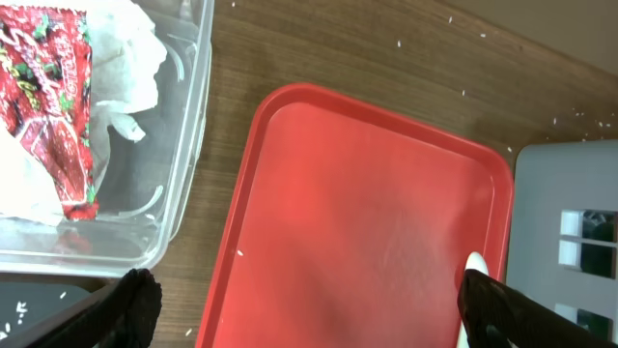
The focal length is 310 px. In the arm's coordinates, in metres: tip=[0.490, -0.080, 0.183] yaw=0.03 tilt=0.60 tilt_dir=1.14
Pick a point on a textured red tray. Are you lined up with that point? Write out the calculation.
Textured red tray: at (374, 196)
Where the gripper would land, going straight down: (245, 227)
Gap right in the picture ≈ 0.126 m
Gap up in the picture ≈ 0.029 m
Picture right, in the arm's axes = (cos(yaw), sin(yaw)) = (cos(0.03), sin(0.03)) = (1.000, 0.030)
Picture up, in the arm's axes = (-sin(yaw), cos(yaw)) = (-0.030, 1.000)
Move = gap right * picture right + gap up * picture up = 0.126 * (1.000, 0.030) + 0.029 * (-0.030, 1.000) = (0.125, 0.033) m
Target = tip + move = (0.490, -0.080) + (0.125, 0.033) = (0.615, -0.047) m
Length of the move = sqrt(0.125^2 + 0.033^2) = 0.129 m
Lined up (within 0.02 m)? 0.129 >= 0.02, so no
